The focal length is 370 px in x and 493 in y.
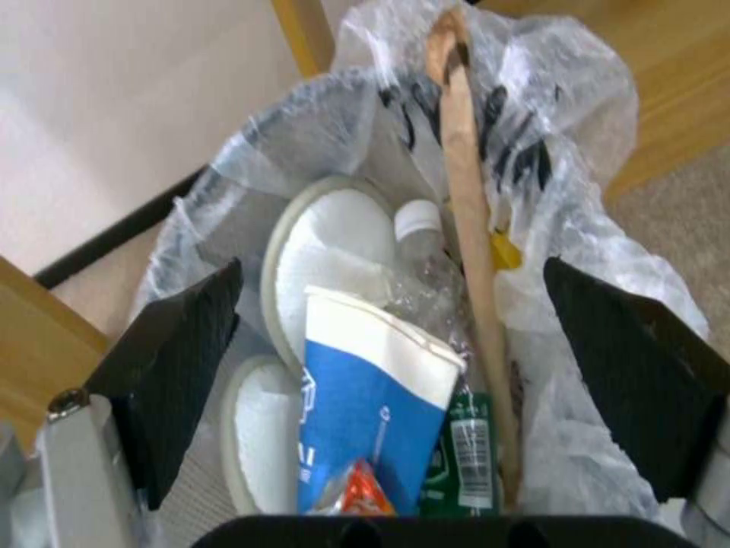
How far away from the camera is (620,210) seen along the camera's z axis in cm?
44.5
